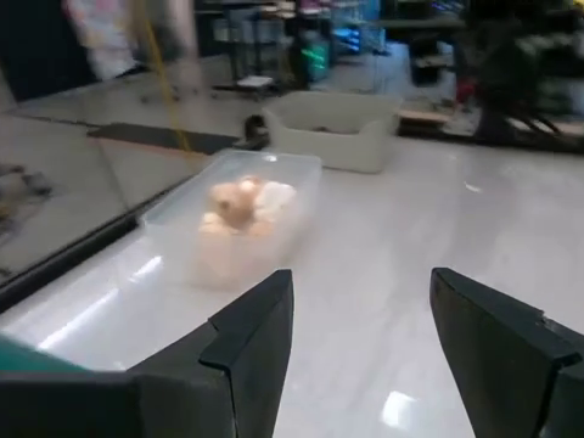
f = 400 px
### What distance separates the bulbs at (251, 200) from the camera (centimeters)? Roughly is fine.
I'd say 45 centimeters.

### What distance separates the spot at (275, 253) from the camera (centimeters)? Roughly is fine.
I'd say 40 centimeters.

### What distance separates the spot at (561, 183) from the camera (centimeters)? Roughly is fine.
I'd say 52 centimeters.

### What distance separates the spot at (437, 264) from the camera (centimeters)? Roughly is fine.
I'd say 39 centimeters.

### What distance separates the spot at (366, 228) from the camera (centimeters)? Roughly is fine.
I'd say 46 centimeters.

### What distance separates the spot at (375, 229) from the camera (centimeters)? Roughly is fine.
I'd say 46 centimeters.

